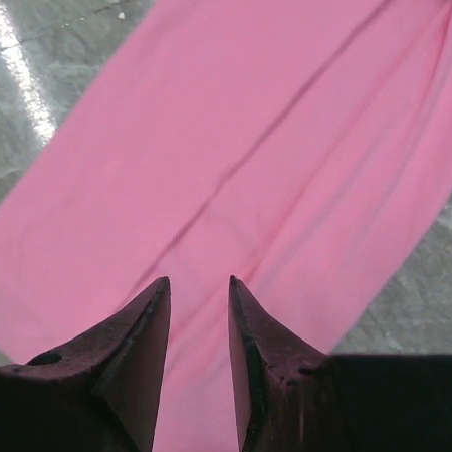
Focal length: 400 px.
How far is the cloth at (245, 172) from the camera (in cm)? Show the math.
True size ≈ 25.2 cm
Opposite edges: (106, 66), (387, 280)
Size in pixels = √((387 − 106)² + (280 − 66)²) = 353 px
Distance from the camera = focal length × true size / size in pixels = 400 × 25.2 / 353 = 28.6 cm
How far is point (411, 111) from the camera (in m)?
0.279
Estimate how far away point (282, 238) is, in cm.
28.2
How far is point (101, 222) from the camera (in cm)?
28.0
